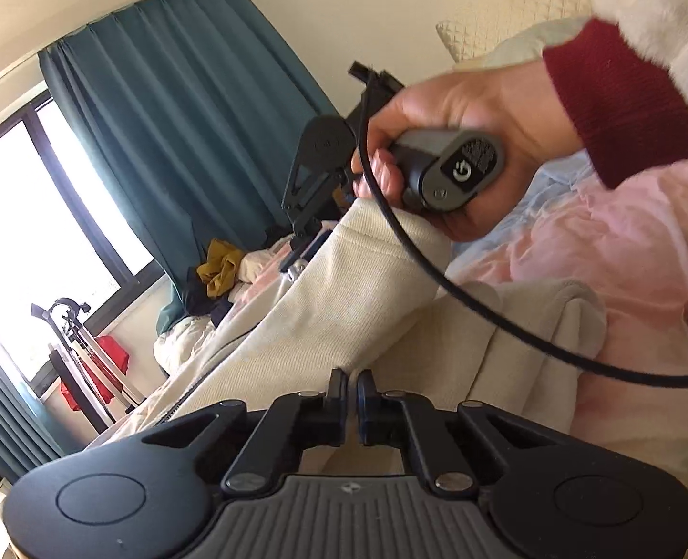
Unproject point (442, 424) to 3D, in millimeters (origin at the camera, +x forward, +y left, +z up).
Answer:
(81, -24, -36)

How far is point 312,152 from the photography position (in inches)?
10.22

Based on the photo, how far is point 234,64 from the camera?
177.7 centimetres

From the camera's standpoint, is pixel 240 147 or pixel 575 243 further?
pixel 240 147

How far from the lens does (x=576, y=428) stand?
148mm

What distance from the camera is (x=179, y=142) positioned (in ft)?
5.328

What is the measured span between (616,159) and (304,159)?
21.3cm

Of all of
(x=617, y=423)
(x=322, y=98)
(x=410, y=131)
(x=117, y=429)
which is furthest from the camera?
(x=322, y=98)

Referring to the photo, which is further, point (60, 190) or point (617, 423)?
point (60, 190)

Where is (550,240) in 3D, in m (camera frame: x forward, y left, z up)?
(0.291, -0.192, 0.038)

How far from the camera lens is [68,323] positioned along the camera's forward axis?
1.079 m

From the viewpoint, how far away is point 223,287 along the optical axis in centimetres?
130.0

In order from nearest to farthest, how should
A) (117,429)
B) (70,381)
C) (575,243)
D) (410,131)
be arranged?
(410,131) < (575,243) < (117,429) < (70,381)

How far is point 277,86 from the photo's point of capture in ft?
6.303

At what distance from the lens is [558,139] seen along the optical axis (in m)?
0.130

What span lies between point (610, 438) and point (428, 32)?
174.2 centimetres

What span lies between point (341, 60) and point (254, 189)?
2.992ft

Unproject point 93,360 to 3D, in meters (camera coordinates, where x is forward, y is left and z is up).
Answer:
(1.247, 1.100, -0.341)

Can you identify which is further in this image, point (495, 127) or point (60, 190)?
point (60, 190)

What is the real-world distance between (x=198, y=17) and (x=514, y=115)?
2410 millimetres

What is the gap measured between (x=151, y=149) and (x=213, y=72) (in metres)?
0.614

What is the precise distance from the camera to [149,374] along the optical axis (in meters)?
1.472

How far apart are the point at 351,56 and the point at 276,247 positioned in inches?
48.19
